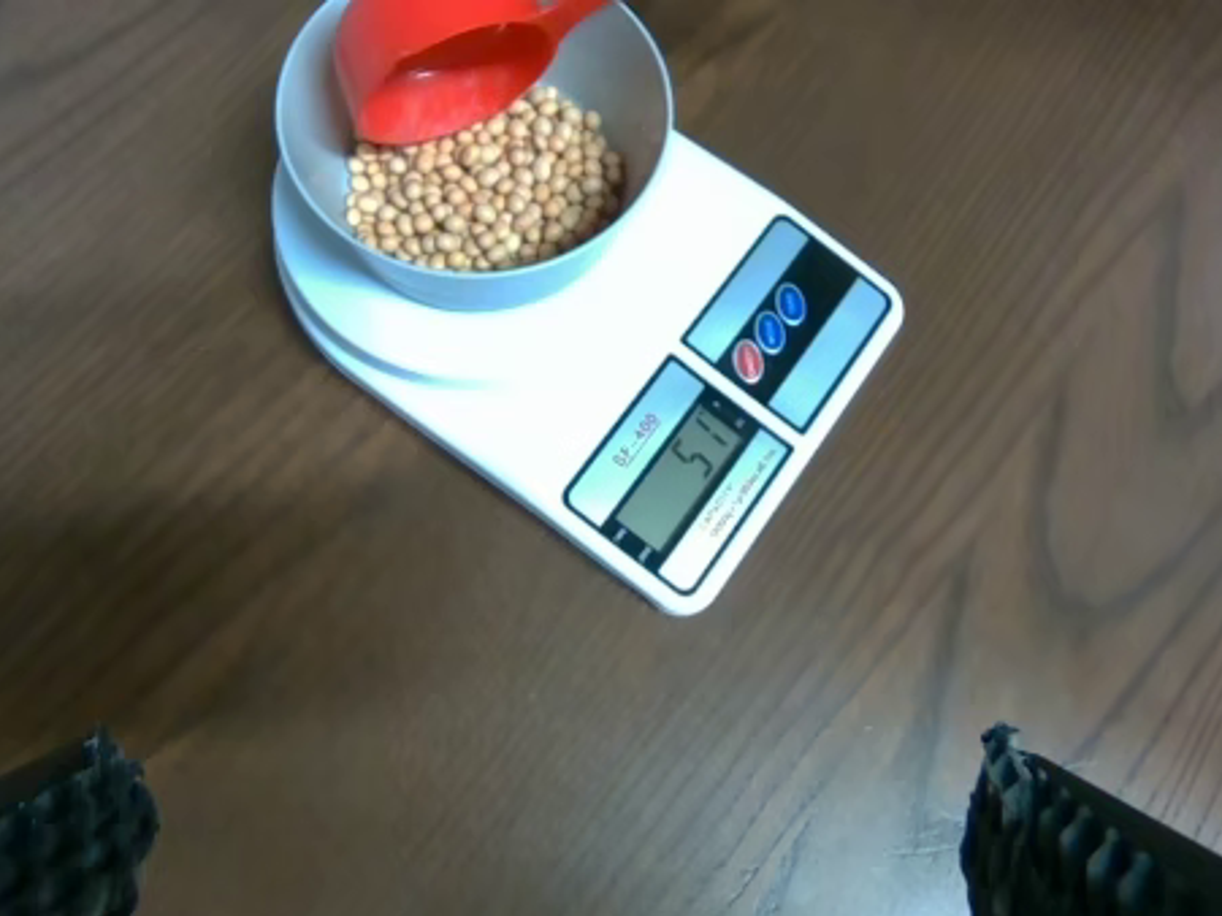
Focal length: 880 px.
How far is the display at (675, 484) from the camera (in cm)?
32.1
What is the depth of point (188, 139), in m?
0.356
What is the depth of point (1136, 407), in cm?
34.2
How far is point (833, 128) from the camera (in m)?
0.372
